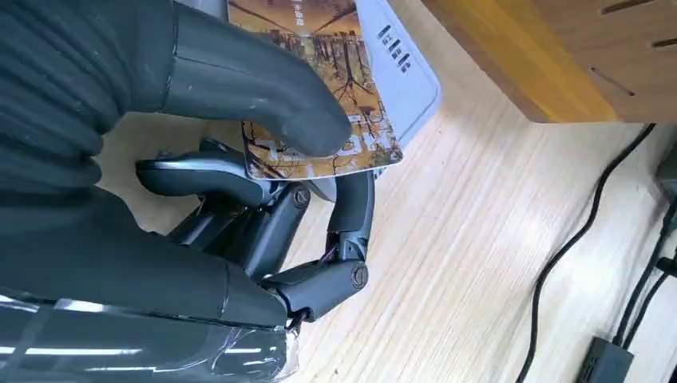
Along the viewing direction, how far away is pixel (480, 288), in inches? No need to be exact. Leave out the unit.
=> 10
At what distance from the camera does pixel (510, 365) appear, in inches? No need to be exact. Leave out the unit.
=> 11
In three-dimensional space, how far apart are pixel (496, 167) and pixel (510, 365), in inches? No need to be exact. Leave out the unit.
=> 7
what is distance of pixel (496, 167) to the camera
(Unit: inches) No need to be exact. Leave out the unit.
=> 10
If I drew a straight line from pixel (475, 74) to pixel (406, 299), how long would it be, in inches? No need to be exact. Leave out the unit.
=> 6
